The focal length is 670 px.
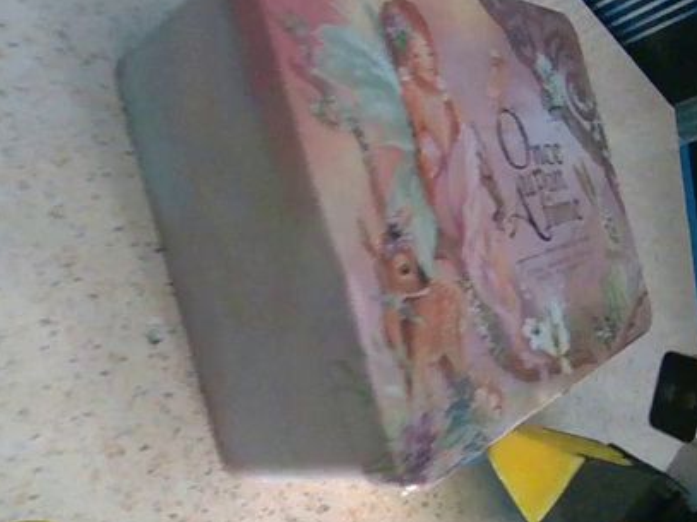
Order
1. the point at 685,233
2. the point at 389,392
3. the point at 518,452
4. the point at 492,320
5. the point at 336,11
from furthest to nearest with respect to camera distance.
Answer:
the point at 685,233 → the point at 518,452 → the point at 492,320 → the point at 336,11 → the point at 389,392

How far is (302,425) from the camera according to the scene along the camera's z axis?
214 millimetres

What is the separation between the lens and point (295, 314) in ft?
0.678

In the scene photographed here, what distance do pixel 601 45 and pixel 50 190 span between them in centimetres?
60.3

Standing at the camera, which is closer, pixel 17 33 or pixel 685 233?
pixel 17 33

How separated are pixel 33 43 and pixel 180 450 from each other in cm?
15.4

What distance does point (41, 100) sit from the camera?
232 millimetres

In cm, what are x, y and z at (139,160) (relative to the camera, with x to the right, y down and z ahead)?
(-7.9, -3.8, 25.3)

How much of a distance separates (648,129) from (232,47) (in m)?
0.639

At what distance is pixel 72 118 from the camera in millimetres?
239

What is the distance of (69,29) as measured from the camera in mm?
247

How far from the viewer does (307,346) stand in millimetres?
205

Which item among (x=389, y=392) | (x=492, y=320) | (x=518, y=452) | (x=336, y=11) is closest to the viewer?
(x=389, y=392)

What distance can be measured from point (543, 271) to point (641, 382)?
1.121 feet

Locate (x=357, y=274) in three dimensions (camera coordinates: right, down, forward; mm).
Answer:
(2, 4, 197)

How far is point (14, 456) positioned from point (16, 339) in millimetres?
36

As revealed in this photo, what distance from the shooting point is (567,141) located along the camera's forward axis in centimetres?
33.6

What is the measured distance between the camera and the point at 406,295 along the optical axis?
0.213 metres

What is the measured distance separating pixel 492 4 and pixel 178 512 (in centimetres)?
25.1

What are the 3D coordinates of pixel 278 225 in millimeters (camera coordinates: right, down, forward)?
(-22, -11, 205)

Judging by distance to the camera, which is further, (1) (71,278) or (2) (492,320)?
(2) (492,320)

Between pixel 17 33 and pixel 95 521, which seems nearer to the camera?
pixel 95 521

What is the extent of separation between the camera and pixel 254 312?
8.66 inches
